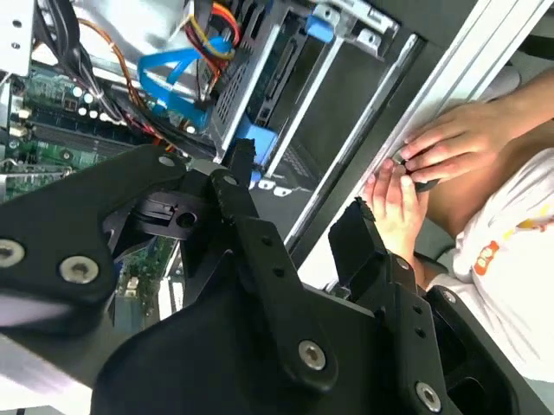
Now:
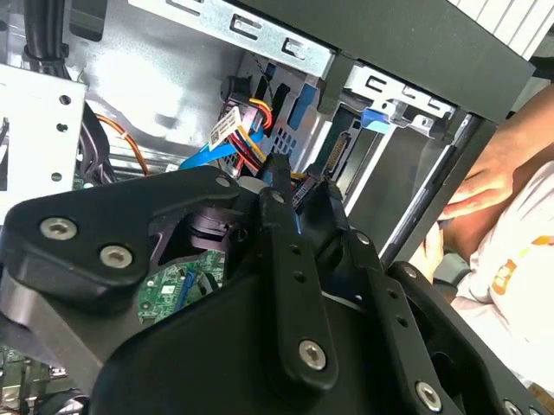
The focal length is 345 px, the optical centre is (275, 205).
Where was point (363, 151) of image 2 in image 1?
[311, 61]
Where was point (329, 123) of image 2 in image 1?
[278, 27]
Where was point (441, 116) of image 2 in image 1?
[382, 31]
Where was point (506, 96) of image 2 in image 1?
[452, 18]
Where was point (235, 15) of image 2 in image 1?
out of view
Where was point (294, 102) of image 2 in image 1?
[258, 16]
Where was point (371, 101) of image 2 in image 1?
[314, 5]
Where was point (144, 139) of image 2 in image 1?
[132, 57]
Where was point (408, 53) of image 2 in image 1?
out of view
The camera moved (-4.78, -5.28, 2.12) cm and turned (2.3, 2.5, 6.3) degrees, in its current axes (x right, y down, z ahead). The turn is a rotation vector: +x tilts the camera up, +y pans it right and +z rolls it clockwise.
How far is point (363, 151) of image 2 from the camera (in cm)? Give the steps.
In image 1: (311, 61)
Lens distortion: small
Corrected for the turn = (311, 61) rotated by (-2.3, -2.5, -6.3) degrees = (280, 75)
Parallax in x = 280 - 363 = -83 px
Pixels from centre = 280 - 275 = 5 px
Depth = (focal length * move right - pixels from centre * move ahead) / parallax = (345 * (-4.78) - 5 * 2.12) / (-83) = (-1649.1 - 10.6) / (-83) = -1659.7 / (-83) = 20.0 cm
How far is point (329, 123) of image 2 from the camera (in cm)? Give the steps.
In image 1: (278, 27)
Lens distortion: small
Corrected for the turn = (278, 27) rotated by (-2.3, -2.5, -6.3) degrees = (245, 45)
Parallax in x = 245 - 329 = -84 px
Pixels from centre = 245 - 275 = -30 px
Depth = (focal length * move right - pixels from centre * move ahead) / parallax = (345 * (-4.78) - (-30) * 2.12) / (-84) = (-1649.1 - (-63.6)) / (-84) = -1585.5 / (-84) = 18.9 cm
